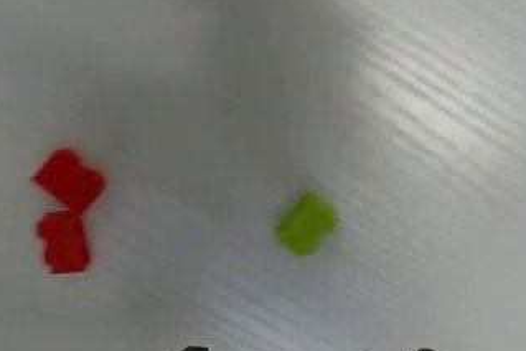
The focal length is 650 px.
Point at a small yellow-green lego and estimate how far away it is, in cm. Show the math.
Pixel: (307, 223)
Edges: (287, 248), (325, 200)
Span in the image = √((325 - 287)² + (248 - 200)²) = 61 px
Physical span ≈ 1.7 cm
Distance from the camera = focal length · physical span / span in the image = 650 · 1.7 / 61 = 18.1 cm
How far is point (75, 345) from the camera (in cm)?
19.4
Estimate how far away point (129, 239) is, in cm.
18.2
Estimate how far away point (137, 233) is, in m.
0.181
